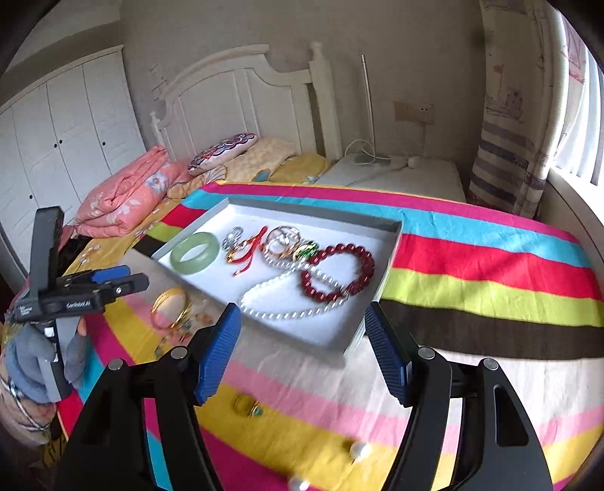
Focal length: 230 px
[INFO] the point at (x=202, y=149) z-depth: 140 centimeters
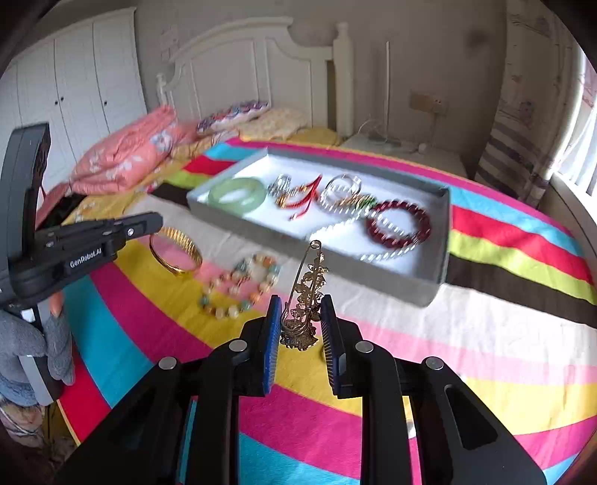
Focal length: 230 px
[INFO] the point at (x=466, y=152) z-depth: 78 centimeters
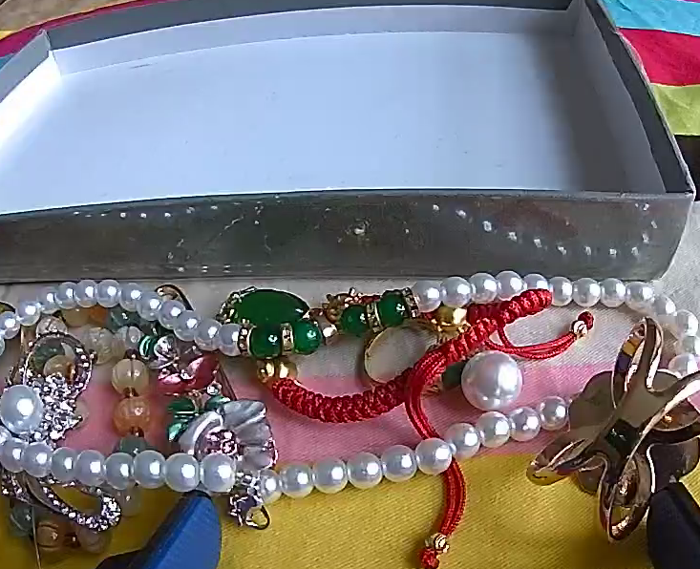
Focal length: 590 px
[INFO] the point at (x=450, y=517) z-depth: 11 centimeters
